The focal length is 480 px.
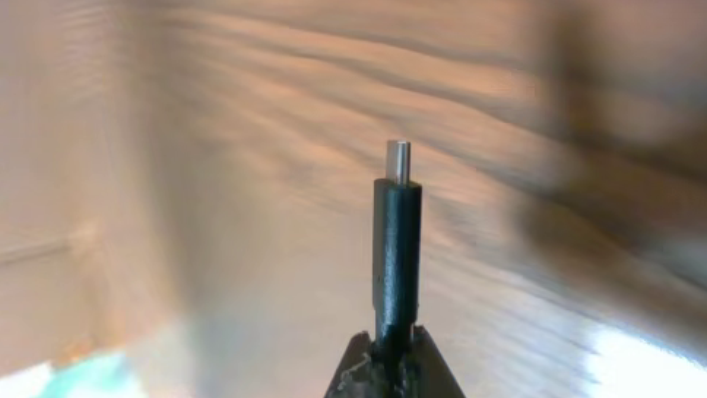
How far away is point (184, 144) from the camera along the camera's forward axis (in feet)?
0.92

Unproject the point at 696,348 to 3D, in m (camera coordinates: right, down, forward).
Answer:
(0.061, 0.027, 0.080)

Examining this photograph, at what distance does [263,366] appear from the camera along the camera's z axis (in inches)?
10.02

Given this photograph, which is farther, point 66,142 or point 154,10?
point 66,142

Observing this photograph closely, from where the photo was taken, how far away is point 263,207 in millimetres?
211

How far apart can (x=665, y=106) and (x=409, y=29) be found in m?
0.06

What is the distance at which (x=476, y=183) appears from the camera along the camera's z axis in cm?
11.3

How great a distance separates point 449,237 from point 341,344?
81 millimetres

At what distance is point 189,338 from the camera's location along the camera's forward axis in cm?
37.4

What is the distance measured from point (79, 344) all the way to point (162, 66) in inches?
28.95

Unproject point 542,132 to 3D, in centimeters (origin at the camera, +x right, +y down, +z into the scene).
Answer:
(3.9, -1.4, 9.6)

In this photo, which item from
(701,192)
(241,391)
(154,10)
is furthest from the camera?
(241,391)

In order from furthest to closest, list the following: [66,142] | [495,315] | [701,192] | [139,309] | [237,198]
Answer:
[66,142] → [139,309] → [237,198] → [495,315] → [701,192]

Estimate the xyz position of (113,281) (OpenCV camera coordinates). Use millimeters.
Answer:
(-311, 107, 630)

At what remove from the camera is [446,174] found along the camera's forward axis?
0.394 feet

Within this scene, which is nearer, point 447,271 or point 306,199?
point 447,271

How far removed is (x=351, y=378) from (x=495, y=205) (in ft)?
0.17

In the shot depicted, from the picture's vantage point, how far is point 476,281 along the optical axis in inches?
4.68

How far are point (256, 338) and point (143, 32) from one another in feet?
0.65

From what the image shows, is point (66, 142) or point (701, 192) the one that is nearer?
point (701, 192)

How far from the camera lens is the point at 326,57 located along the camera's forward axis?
15.0 centimetres

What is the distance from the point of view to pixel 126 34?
327 millimetres

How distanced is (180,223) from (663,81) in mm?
301
